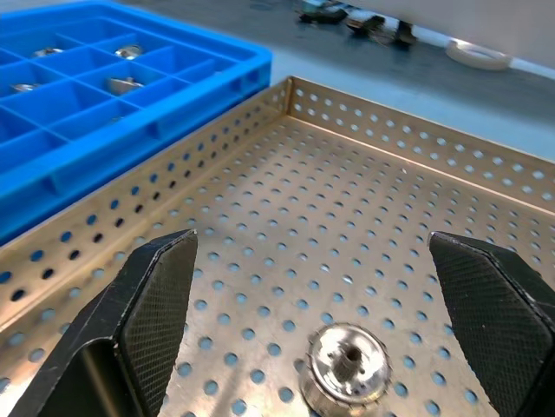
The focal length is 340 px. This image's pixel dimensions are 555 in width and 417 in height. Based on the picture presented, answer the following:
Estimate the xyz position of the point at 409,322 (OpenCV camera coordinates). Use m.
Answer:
(0.075, 0.063, 0.190)

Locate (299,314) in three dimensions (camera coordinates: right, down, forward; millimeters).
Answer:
(14, 57, 187)

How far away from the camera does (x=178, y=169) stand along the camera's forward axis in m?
0.236

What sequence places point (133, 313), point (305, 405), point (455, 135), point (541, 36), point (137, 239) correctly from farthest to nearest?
point (541, 36) → point (455, 135) → point (137, 239) → point (305, 405) → point (133, 313)

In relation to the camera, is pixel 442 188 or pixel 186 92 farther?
pixel 442 188

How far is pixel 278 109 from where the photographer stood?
1.104 feet

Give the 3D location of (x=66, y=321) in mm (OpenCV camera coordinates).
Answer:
(-104, 56, 170)

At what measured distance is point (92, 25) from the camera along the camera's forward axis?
375mm

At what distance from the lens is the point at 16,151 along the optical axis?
0.685 feet

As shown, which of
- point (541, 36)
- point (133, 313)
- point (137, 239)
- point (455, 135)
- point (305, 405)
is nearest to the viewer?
point (133, 313)

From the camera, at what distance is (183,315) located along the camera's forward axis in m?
0.086

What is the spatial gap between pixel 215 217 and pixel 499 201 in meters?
0.231

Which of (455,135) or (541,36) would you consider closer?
(455,135)

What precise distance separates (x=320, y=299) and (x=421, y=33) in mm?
606

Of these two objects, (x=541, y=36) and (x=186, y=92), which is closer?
(x=186, y=92)

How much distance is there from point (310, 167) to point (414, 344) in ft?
0.521

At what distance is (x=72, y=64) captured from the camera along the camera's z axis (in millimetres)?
322

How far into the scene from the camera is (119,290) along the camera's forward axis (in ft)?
0.216

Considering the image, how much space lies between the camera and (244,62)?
29.2 cm

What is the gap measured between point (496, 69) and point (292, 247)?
51.5cm

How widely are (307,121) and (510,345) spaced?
11.86 inches

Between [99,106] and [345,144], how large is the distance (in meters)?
0.209

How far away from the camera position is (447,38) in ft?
1.914
